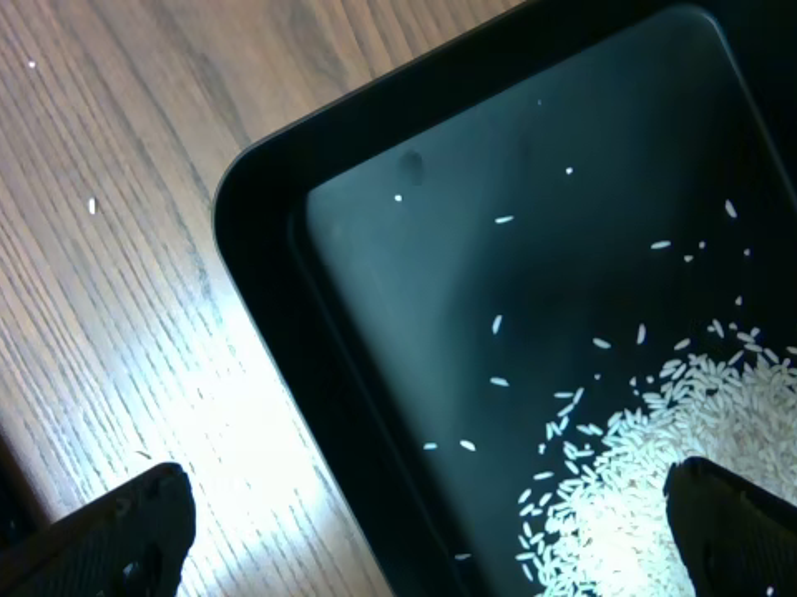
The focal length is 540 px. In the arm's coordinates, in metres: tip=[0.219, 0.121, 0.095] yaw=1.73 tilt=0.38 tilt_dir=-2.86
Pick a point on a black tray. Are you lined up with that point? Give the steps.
Black tray: at (708, 101)
Going straight down, the gripper lands at: (437, 371)
Gap right in the image ≈ 0.091 m
Gap up in the image ≈ 0.095 m
Image right, in the arm's axes = (cos(yaw), sin(yaw)) = (cos(1.73), sin(1.73)) = (-0.159, 0.987)
Image up, in the arm's axes = (-sin(yaw), cos(yaw)) = (-0.987, -0.159)
Move = gap right · image right + gap up · image up = 0.091 · (-0.159, 0.987) + 0.095 · (-0.987, -0.159) = (-0.108, 0.075) m
New position = tip + move = (0.219, 0.121) + (-0.108, 0.075) = (0.111, 0.196) m
Distance to move = √((-0.108)² + 0.075²) = 0.131 m
Lined up (within 0.02 m)? 0.131 ≥ 0.02, so no
